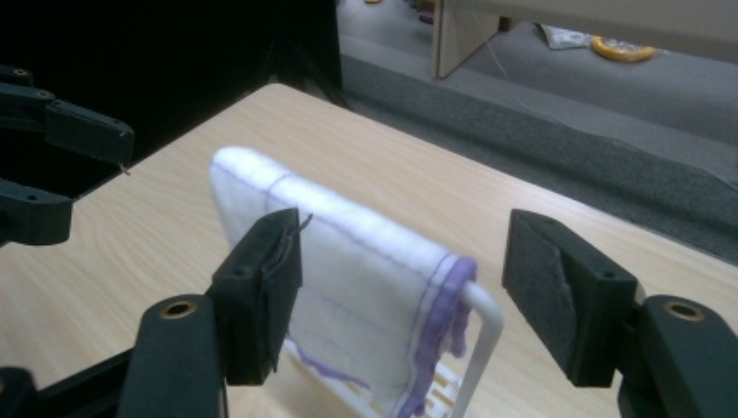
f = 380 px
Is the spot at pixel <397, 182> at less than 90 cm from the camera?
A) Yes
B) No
A) Yes
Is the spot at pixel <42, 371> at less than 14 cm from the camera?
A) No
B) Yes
A) No
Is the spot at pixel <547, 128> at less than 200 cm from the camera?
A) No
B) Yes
B) Yes
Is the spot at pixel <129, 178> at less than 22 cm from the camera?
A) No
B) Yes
A) No
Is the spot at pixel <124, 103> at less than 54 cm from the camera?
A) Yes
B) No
B) No
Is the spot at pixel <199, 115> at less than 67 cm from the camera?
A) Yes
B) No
B) No
